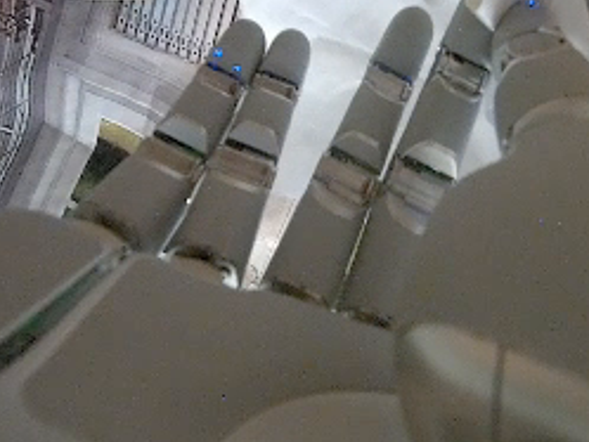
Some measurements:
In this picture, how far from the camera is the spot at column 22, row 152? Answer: about 77.8 cm
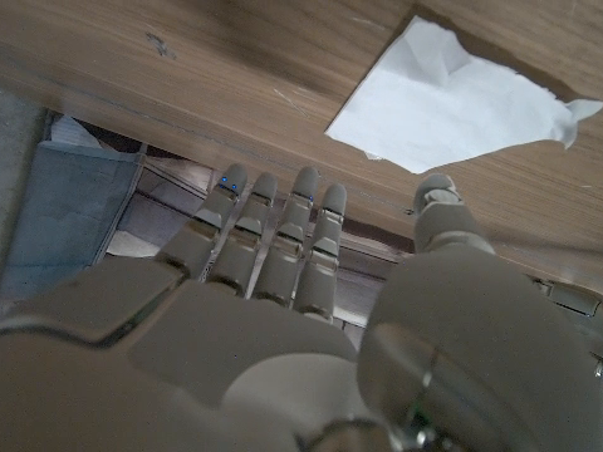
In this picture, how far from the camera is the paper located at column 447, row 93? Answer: about 15.3 cm
